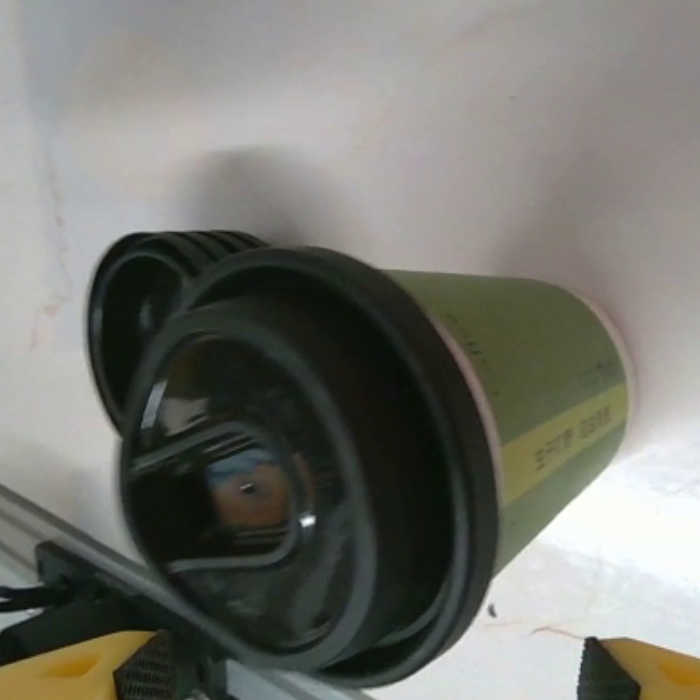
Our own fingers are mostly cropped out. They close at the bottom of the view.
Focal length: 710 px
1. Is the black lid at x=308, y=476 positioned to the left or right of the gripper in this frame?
That's left.
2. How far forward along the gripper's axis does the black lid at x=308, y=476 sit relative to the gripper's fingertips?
Estimated 0.034 m.
